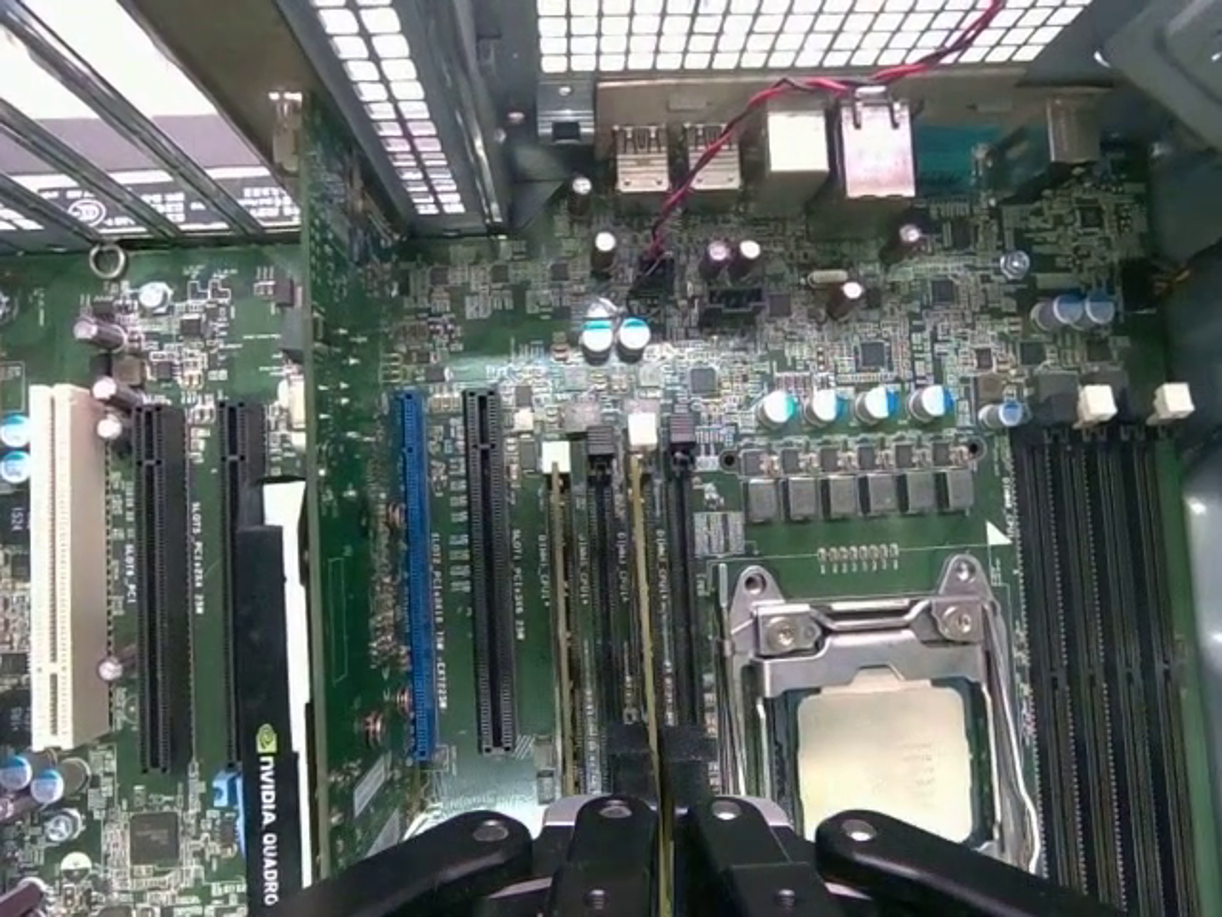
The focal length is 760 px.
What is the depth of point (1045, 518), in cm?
19.7
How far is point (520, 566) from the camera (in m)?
0.193
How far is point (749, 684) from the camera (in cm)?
19.2
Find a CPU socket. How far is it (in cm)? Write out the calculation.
Pixel: (890, 717)
Opposite edges: (724, 726), (1014, 710)
Apparent size = sqrt((1014 - 724)**2 + (726 - 710)**2) = 290 px
True size ~ 7.5 cm
Distance from the camera = focal length * true size / apparent size = 760 * 7.5 / 290 = 19.7 cm
